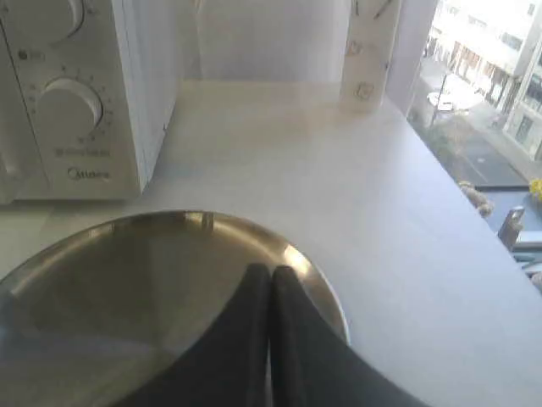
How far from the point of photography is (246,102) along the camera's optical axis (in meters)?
0.646

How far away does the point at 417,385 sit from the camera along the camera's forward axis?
25.5cm

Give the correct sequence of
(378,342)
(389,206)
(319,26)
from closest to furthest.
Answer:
(378,342) → (389,206) → (319,26)

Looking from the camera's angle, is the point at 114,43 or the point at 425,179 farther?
the point at 425,179

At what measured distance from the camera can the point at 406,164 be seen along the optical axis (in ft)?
1.591

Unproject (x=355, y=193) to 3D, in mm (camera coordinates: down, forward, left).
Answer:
(9, 434, -88)

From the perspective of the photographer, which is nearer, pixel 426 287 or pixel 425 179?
pixel 426 287

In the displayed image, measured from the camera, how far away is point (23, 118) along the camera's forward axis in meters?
0.330

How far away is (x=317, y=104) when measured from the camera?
63.5cm

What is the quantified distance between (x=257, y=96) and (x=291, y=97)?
2.13 inches

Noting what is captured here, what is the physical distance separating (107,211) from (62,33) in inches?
6.49

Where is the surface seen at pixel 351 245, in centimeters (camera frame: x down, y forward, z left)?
(5.3, 36.4, -7.1)

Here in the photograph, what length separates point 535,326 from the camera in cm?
29.4

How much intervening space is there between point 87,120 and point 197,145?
0.202 metres

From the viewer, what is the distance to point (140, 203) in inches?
16.22

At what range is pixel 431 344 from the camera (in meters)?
0.280

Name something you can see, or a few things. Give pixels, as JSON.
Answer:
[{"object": "tray", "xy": [94, 255]}]

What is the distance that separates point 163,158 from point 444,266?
0.324m
